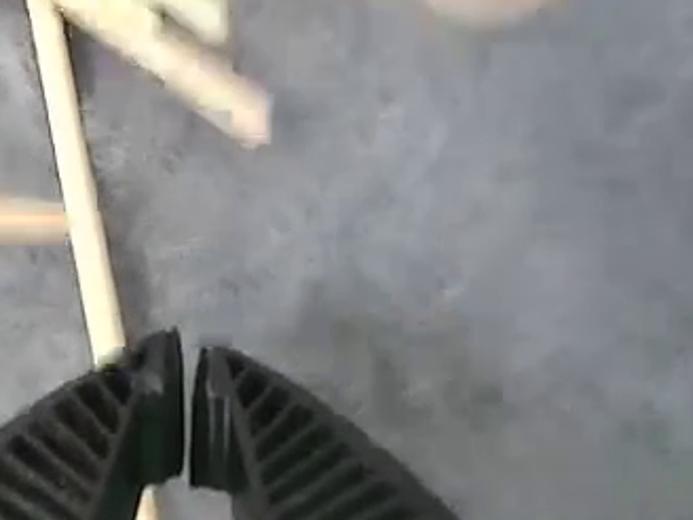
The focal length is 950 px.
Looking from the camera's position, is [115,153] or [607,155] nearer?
[115,153]

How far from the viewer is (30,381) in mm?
165

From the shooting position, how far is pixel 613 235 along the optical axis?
0.636 ft

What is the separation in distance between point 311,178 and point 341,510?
94 mm

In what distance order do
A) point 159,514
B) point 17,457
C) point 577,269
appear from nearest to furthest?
point 17,457 → point 159,514 → point 577,269

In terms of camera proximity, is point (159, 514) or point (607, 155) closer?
point (159, 514)

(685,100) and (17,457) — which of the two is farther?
(685,100)

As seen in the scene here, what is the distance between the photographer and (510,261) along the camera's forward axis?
189 millimetres

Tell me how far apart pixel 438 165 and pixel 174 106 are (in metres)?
0.053

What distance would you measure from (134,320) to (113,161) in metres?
0.030

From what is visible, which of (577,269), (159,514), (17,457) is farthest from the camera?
(577,269)

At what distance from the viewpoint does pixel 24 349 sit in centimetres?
16.6

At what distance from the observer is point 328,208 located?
0.183m

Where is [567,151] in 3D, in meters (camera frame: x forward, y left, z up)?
(0.196, -0.044, 0.022)

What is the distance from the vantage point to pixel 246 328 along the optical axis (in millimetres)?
175

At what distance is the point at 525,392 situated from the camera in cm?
18.4

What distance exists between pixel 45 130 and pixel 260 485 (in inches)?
3.89

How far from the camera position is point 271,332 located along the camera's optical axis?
17.6 centimetres

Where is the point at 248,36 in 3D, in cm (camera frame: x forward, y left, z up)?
(18.7, 1.9, 4.4)

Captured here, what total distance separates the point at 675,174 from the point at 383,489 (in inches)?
4.77

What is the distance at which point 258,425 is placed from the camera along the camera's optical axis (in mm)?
117

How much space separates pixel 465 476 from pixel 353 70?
0.080 m

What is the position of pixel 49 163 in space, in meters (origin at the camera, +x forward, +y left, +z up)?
(0.174, 0.056, 0.018)
